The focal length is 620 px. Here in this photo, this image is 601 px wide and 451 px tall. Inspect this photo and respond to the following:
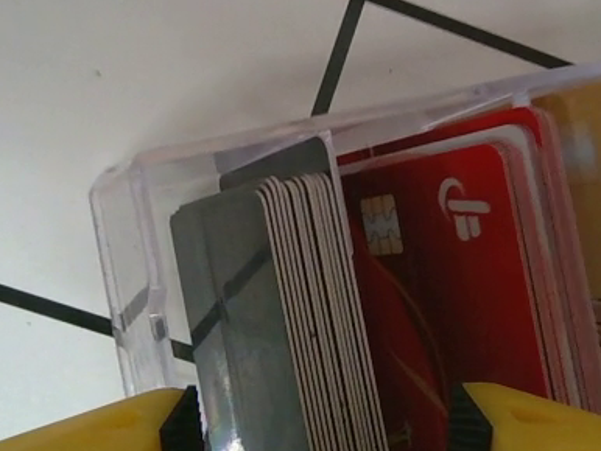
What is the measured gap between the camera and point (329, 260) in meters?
0.10

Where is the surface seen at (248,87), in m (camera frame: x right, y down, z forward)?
(-0.013, -0.035, 0.152)

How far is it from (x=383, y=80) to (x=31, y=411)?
0.12 m

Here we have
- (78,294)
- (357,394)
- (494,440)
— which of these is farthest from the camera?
(78,294)

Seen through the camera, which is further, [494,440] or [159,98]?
[159,98]

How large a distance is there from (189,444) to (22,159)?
0.09 meters

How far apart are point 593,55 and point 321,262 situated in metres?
0.11

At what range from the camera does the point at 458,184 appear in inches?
3.89

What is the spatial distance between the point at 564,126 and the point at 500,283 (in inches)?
1.18

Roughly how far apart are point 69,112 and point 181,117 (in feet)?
0.09

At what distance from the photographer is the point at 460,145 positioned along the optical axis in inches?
3.87

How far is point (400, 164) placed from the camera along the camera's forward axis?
105 millimetres

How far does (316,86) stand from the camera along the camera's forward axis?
154mm

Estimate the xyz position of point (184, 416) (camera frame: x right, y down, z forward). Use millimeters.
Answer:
(-17, 28, 91)

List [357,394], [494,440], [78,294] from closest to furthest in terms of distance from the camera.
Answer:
[494,440] < [357,394] < [78,294]

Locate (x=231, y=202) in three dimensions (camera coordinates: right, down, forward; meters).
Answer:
(-0.012, -0.004, 0.108)

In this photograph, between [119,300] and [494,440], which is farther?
[119,300]

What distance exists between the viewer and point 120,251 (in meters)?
0.15

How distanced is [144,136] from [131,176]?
0.41 inches

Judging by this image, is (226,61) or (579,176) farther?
(226,61)

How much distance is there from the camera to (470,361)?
0.10 meters

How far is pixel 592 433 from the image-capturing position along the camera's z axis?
2.89 inches

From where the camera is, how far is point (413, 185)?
105mm
